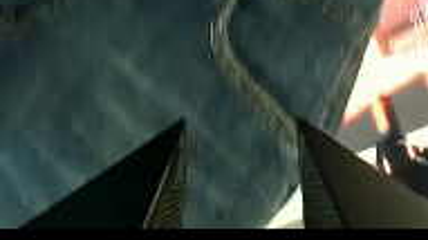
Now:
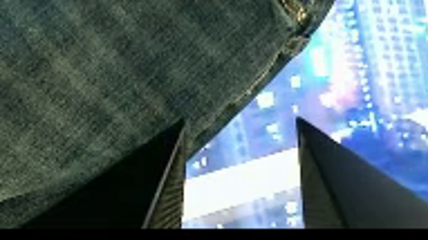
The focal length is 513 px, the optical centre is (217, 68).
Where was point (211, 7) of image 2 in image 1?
[215, 155]
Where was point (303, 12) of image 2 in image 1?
hidden
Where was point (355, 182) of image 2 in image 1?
on the gripper
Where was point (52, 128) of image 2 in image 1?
out of view
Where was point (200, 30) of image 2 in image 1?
[206, 179]
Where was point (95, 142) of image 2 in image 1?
out of view
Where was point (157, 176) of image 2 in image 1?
on the gripper
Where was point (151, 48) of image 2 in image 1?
hidden
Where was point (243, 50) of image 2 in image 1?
[250, 194]
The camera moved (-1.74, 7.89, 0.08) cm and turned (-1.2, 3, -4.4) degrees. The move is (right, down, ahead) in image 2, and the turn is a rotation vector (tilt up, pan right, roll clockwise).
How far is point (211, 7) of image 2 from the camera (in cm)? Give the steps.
In image 1: (215, 155)
Lens distortion: small
With the camera's turn undone = (215, 155) rotated by (1.2, -3, 4.4) degrees = (182, 143)
Parallax in y = 143 - 7 = 136 px
Pixels from centre = 143 - 68 = 75 px
Depth = (focal length * move down - pixels from centre * move ahead) / parallax = (513 * 7.89 - 75 * 0.08) / 136 = (4047.57 - 6) / 136 = 4041.57 / 136 = 29.7 cm
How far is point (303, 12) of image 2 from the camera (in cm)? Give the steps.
In image 1: hidden, so can't triangulate
Depth by eye ≈ 31.5 cm
